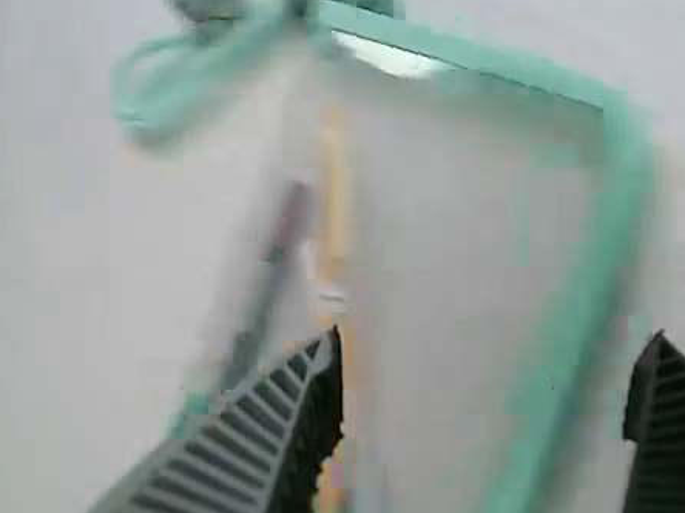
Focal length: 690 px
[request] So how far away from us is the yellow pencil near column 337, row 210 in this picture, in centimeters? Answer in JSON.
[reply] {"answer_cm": 26.3}
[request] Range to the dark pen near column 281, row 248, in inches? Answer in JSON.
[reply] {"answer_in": 10.8}
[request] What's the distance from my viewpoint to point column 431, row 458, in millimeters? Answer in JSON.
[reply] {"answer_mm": 241}
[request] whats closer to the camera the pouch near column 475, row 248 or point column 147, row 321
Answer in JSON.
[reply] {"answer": "pouch near column 475, row 248"}
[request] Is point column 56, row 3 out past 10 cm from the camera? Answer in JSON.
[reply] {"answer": true}
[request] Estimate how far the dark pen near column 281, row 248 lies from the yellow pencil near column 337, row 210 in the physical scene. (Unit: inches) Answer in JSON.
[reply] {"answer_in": 1.1}
